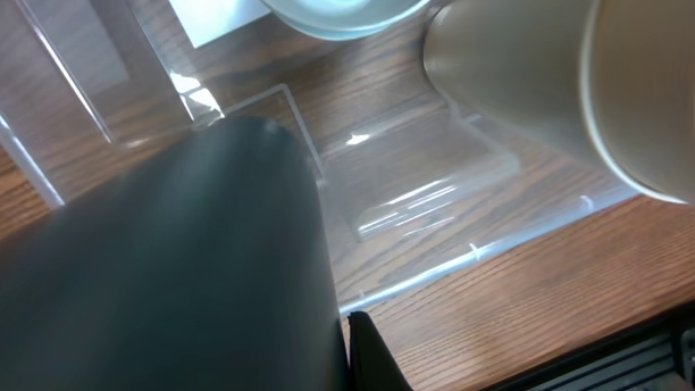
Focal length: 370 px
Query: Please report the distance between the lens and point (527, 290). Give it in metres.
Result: approximately 0.332 m
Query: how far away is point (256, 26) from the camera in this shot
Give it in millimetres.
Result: approximately 235 mm
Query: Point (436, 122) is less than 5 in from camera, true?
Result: no
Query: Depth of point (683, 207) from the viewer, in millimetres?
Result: approximately 319 mm
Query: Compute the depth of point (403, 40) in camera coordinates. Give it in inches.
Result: approximately 9.8 in
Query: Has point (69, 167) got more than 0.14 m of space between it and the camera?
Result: yes
